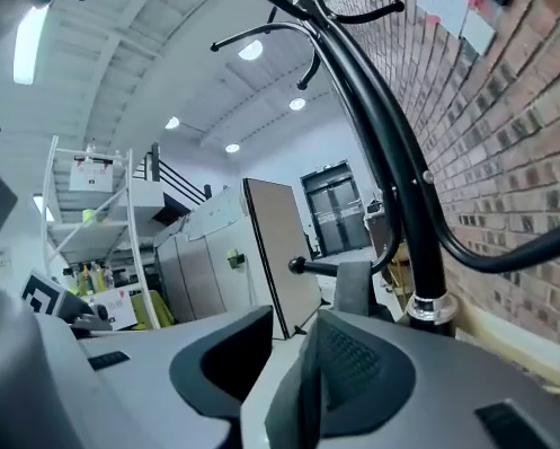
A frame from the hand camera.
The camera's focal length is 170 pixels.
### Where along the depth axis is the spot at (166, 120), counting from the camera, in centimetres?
398.4

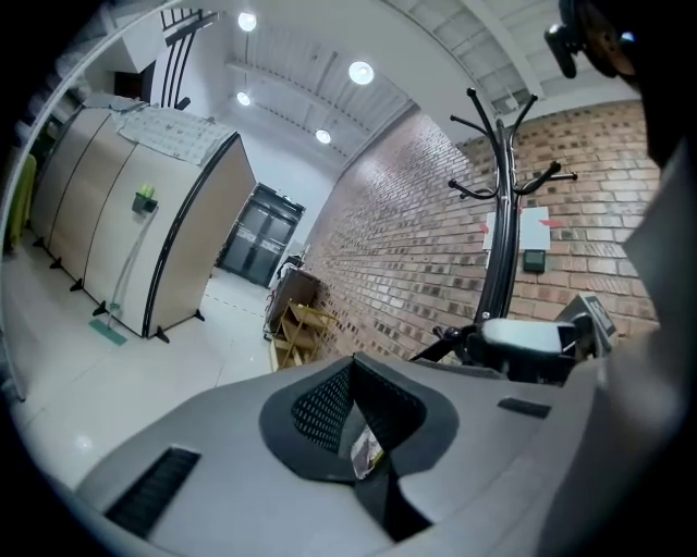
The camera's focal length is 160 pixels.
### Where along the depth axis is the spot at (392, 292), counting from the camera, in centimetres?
101.1

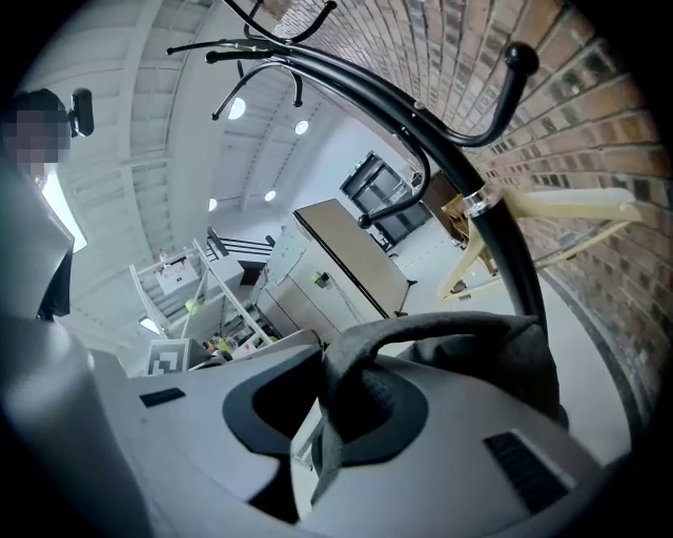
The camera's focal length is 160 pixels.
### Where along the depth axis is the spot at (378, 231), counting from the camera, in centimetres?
508.8

